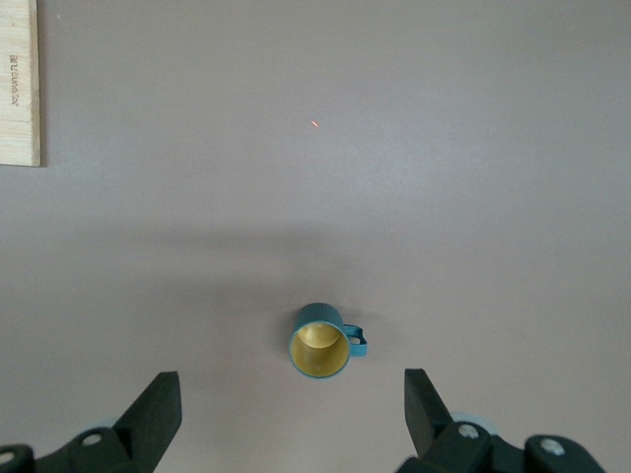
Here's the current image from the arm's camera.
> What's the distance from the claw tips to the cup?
438 mm.
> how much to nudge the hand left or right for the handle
Right 66 mm.
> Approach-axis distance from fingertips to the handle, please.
337 mm.
